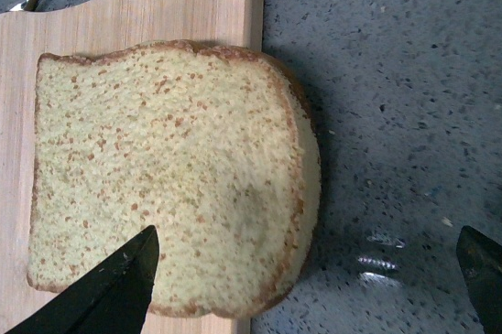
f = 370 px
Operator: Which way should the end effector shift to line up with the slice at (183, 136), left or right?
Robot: left
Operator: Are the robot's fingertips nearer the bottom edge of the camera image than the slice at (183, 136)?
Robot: yes
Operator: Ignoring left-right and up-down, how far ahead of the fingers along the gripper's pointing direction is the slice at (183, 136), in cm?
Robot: 4.7 cm
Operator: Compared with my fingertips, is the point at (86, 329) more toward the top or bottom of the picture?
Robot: bottom
